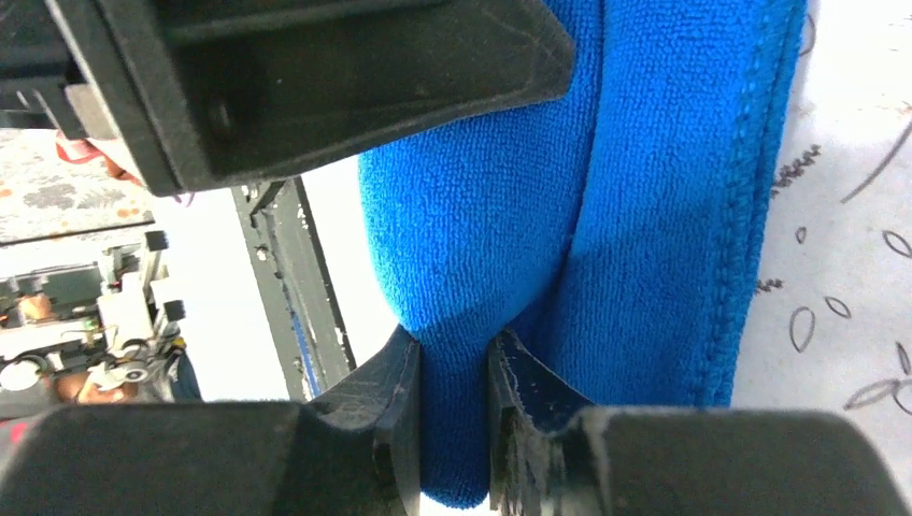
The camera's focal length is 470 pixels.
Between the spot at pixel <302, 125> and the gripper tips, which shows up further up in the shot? The spot at pixel <302, 125>
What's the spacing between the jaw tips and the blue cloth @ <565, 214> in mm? About 52 millimetres
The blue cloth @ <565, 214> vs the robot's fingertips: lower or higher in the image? Higher
